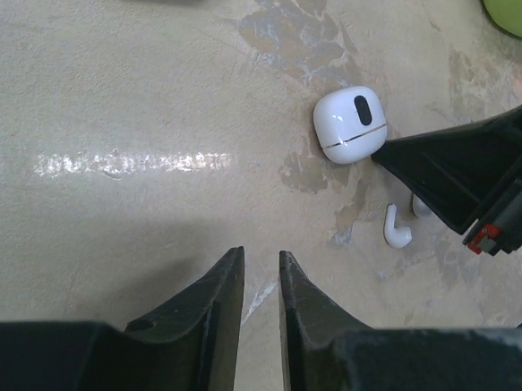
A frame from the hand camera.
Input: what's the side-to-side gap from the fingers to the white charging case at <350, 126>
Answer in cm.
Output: For the white charging case at <350, 126>: 5.1 cm right.
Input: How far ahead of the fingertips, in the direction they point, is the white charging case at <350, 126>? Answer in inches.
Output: Approximately 3.5 in.
